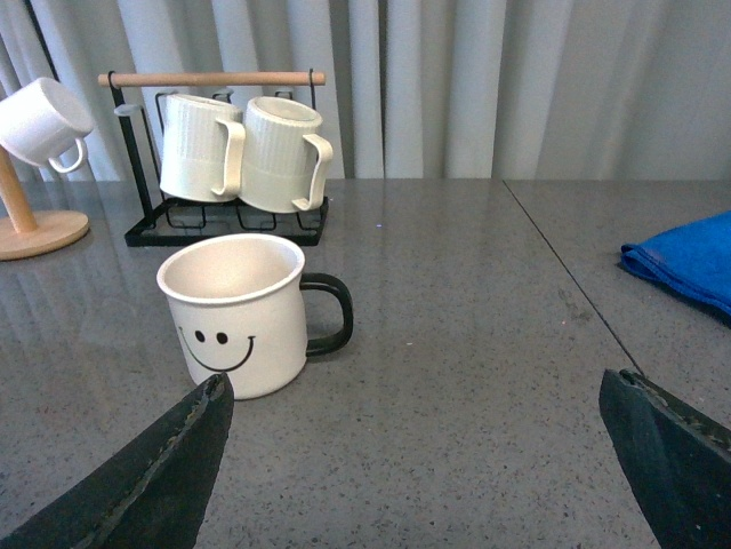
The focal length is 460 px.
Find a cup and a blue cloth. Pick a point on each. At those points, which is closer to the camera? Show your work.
Cup: at (232, 286), depth ≈ 34.8 cm
Blue cloth: at (687, 257), depth ≈ 43.2 cm
Compare the depths: 34.8 < 43.2
Answer: cup
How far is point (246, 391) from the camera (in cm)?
30.5
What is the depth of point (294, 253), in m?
0.32
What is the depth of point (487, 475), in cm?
26.0
